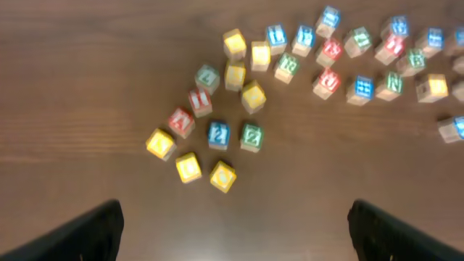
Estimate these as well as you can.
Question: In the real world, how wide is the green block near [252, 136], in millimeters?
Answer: 33

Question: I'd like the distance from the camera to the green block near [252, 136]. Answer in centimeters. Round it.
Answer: 37

